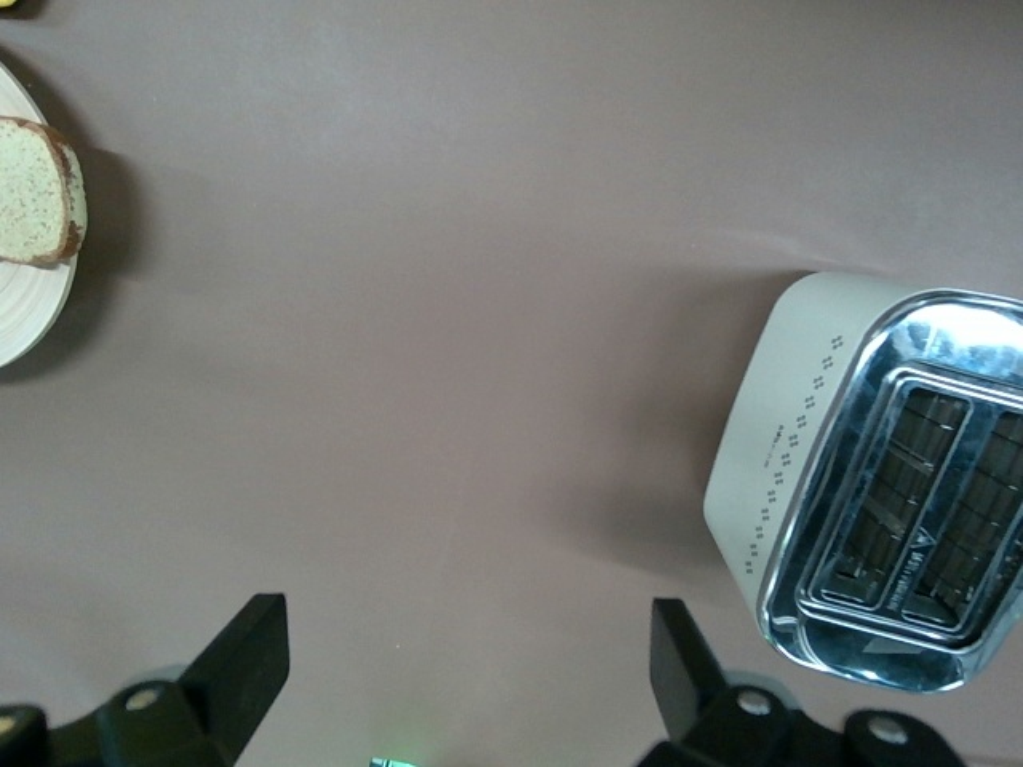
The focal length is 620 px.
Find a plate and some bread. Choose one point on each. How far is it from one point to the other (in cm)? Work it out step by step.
Plate: pixel (34, 291), depth: about 51.1 cm
Bread: pixel (43, 219), depth: about 47.3 cm
Offset across the image: about 6.2 cm
Depth offset = 51.1 - 47.3 = 3.8 cm
Straight-line distance = sqrt(offset across the image^2 + depth offset^2) = sqrt(6.2^2 + 3.8^2) = 7.3 cm
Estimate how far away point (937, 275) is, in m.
0.497
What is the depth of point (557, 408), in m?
0.542
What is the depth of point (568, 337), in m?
0.527
